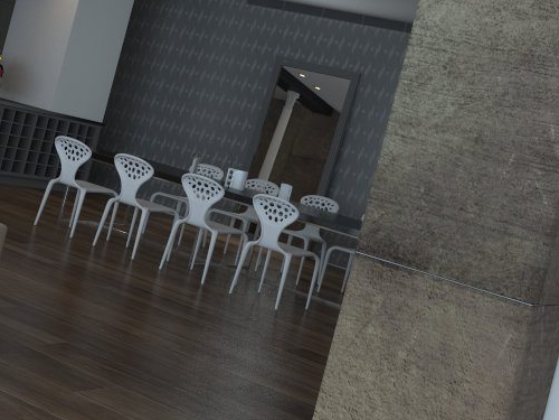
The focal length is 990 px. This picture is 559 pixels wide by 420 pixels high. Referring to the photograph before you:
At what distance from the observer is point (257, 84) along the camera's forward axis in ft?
41.0

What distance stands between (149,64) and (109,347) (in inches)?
339

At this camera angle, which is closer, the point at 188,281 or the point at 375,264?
the point at 375,264

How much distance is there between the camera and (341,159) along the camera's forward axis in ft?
38.8

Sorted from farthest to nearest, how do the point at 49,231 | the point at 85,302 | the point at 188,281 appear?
the point at 49,231 > the point at 188,281 > the point at 85,302

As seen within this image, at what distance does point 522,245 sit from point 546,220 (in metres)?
0.09

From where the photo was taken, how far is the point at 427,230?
2.60m

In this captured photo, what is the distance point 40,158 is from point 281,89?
3007 mm

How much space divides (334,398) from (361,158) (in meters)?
9.09

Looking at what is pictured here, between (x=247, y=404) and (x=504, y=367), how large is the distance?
2.49 m

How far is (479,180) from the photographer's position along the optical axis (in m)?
2.53

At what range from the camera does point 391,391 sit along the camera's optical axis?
2.62 m

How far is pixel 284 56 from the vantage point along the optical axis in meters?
12.3

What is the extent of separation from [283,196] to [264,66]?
394cm

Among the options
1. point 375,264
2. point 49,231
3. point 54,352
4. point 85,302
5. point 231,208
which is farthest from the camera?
point 231,208

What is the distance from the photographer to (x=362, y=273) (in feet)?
8.79

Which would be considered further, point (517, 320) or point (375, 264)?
point (375, 264)

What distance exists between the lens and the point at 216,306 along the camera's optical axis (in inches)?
283

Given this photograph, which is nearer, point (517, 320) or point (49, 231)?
point (517, 320)

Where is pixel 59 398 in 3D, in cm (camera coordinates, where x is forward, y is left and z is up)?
(420, 90, -77)

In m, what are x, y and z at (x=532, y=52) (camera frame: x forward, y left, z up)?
(2.48, -0.65, 0.40)

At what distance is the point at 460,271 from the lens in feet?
8.34

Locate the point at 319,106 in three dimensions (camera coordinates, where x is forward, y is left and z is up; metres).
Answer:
(11.95, -0.48, 1.25)
